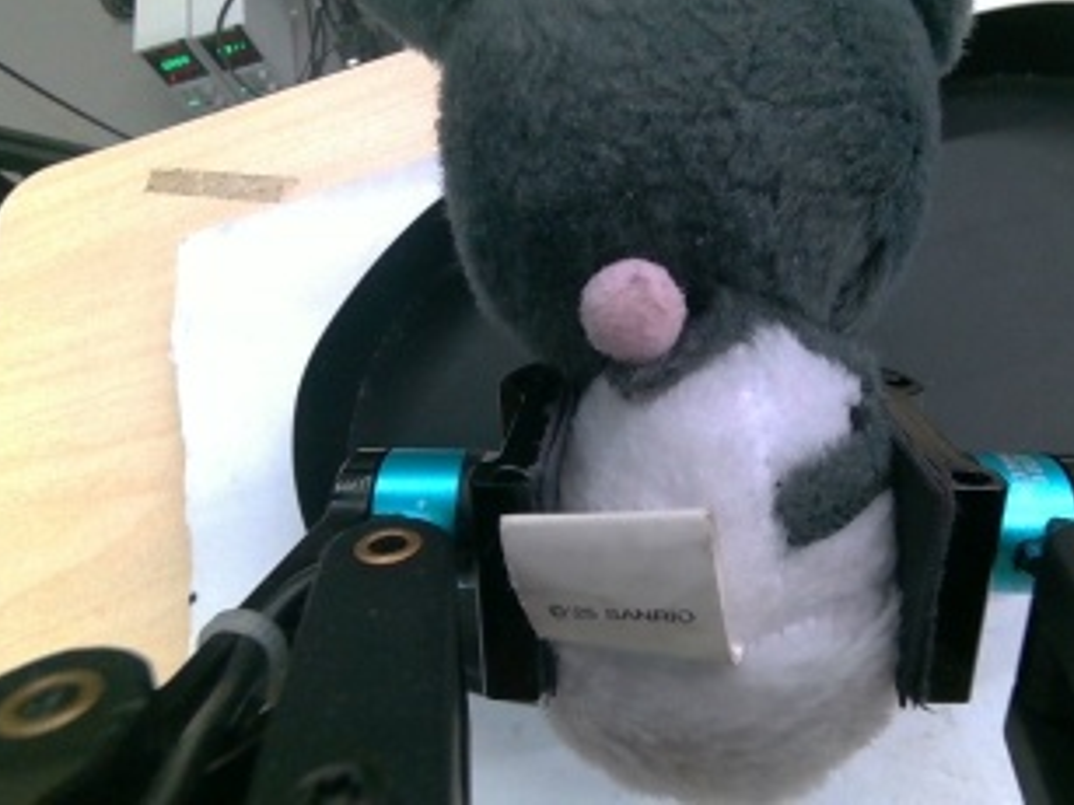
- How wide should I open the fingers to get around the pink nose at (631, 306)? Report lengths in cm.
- 1.0 cm
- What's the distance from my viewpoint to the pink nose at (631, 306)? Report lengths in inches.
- 2.9 in
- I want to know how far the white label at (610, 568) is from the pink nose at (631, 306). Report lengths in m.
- 0.025 m
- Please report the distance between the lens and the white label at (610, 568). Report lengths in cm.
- 7.3 cm
